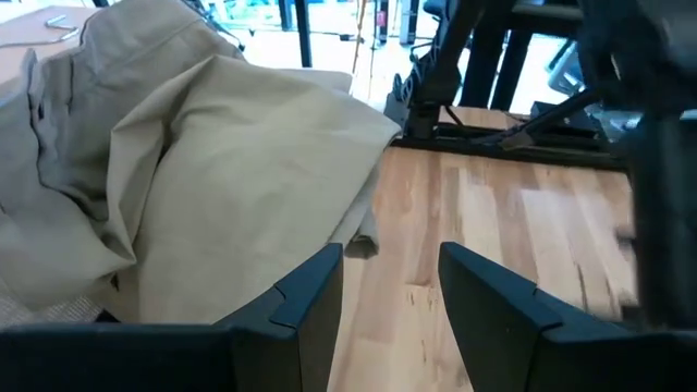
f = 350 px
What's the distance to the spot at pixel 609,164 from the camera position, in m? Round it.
0.63
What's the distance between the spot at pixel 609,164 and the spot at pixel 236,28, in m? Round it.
3.22
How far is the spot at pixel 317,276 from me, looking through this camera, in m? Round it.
0.08
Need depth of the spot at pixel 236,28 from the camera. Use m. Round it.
3.10
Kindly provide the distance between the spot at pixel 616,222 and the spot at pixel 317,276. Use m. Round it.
0.62
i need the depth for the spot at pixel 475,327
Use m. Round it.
0.08
